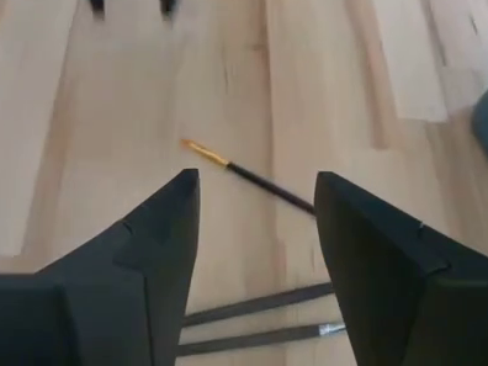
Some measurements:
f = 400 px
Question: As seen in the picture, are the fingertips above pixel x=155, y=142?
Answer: No.

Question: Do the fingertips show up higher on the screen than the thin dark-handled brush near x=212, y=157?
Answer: No.

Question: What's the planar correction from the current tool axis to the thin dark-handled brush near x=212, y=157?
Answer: Move 20 millimeters to the left and 37 millimeters down.

